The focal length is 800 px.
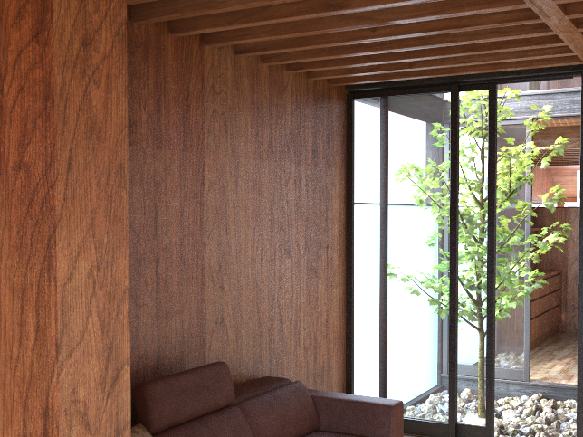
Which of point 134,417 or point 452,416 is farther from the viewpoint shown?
point 452,416

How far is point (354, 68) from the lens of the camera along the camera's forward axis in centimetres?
483

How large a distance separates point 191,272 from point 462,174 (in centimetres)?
208

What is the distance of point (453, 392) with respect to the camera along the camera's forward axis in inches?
201

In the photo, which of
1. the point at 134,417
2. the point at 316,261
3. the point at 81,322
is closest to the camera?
the point at 81,322

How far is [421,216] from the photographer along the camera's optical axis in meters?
5.23

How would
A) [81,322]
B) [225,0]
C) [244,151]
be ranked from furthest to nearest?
[244,151] > [225,0] > [81,322]

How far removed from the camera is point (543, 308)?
29.7 feet

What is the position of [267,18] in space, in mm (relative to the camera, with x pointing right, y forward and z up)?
(-104, 3499, 862)

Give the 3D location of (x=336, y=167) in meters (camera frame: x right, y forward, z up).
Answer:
(0.30, 5.33, 0.33)

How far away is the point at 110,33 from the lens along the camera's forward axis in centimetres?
215

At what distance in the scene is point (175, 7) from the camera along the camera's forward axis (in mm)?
3394

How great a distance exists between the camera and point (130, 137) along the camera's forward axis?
11.5 ft

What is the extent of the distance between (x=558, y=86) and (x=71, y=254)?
18.7 ft

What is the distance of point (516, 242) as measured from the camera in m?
5.66

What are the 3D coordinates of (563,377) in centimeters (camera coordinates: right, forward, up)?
(242, 714, -142)

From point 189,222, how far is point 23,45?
2.05 metres

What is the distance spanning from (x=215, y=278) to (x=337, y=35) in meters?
1.35

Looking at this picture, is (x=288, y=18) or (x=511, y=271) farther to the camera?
(x=511, y=271)

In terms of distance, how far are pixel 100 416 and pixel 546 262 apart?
8.81m

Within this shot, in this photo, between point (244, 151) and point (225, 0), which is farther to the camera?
point (244, 151)

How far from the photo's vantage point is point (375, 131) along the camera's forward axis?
5.38 m

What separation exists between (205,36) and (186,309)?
135cm
